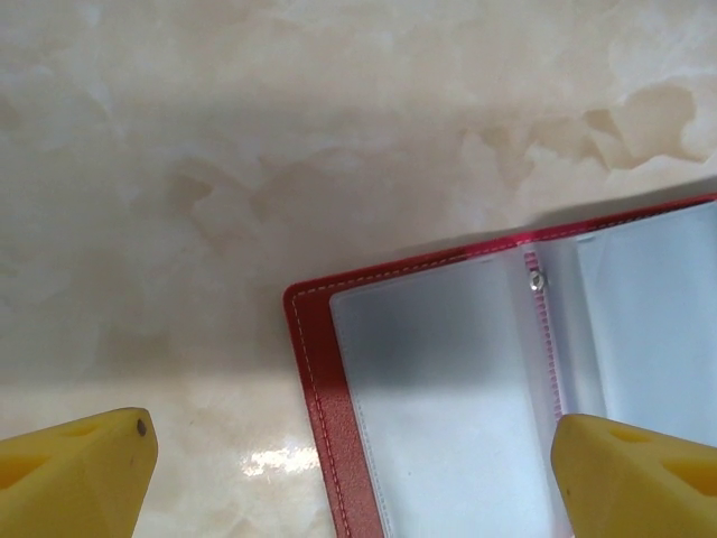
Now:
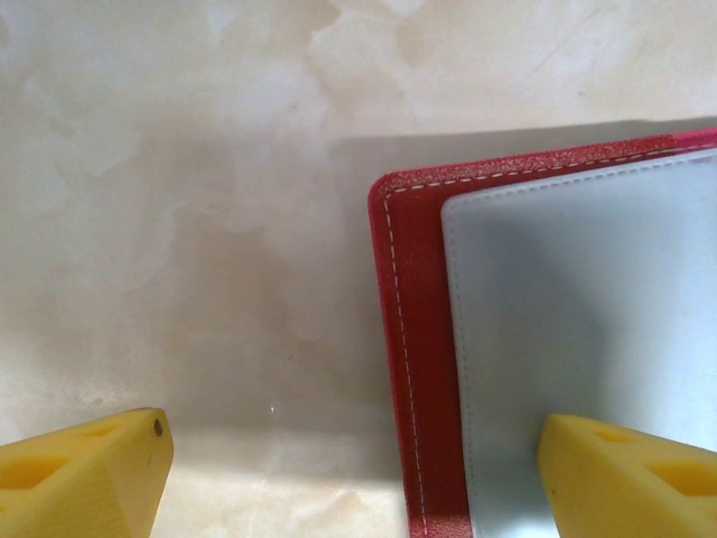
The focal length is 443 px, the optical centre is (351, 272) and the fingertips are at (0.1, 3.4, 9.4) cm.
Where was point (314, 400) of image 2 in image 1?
[211, 453]
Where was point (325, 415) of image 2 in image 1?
[220, 463]
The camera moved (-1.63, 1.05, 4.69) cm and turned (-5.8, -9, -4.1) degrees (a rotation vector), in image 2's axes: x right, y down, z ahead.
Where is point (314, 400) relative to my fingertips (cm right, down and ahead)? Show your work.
Match in image 1: (211, 453)
Lens distortion: small
Without the rotation = (211, 453) rotated by (5.8, 9, 4.1) degrees = (278, 390)
Shift in x = 278 − 314 = -36 px
Pixels from centre = 278 − 351 = -73 px
Depth = (focal length × move right − pixels from centre × move ahead) ÷ shift = (443 × (-1.63) − (-73) × 4.69) ÷ (-36) = (-722.09 − (-342.37)) ÷ (-36) = -379.72 ÷ (-36) = 10.5 cm
Right of the camera = (x − centre x) × depth ÷ focal length = (314 − 351) × 10.5 ÷ 443 = -0.9 cm
Down from the camera = (y − centre y) × depth ÷ focal length = (400 − 272) × 10.5 ÷ 443 = 3.0 cm
Offset = (right, down, depth) − fingertips = (-0.9, 3.0, 10.5) − (0.1, 3.4, 9.4) = (-1.0, -0.4, 1.1) cm
Between the fingers? maybe
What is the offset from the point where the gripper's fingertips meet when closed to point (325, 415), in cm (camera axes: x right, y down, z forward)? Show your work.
Match in image 1: (220, 463)
Lens distortion: small
Without the rotation = (220, 463) rotated by (5.8, 9, 4.1) degrees = (285, 400)
Shift in x = 285 − 325 = -40 px
Pixels from centre = 285 − 351 = -66 px
Depth = (focal length × move right − pixels from centre × move ahead) ÷ shift = (443 × (-1.63) − (-66) × 4.69) ÷ (-40) = (-722.09 − (-309.54)) ÷ (-40) = -412.55 ÷ (-40) = 10.3 cm
Right of the camera = (x − centre x) × depth ÷ focal length = (325 − 351) × 10.3 ÷ 443 = -0.6 cm
Down from the camera = (y − centre y) × depth ÷ focal length = (415 − 272) × 10.3 ÷ 443 = 3.3 cm
Offset = (right, down, depth) − fingertips = (-0.6, 3.3, 10.3) − (0.1, 3.4, 9.4) = (-0.7, -0.1, 0.9) cm
Between the fingers? maybe
